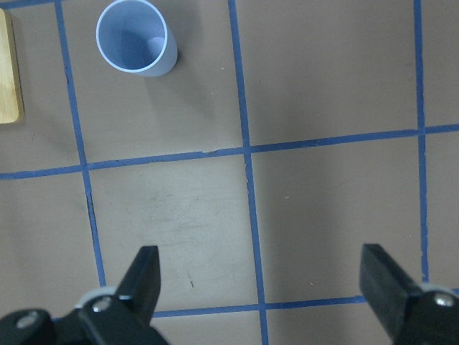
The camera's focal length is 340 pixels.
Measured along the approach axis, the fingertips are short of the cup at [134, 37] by thirty-one centimetres.
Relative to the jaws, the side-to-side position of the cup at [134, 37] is fifteen centimetres left.
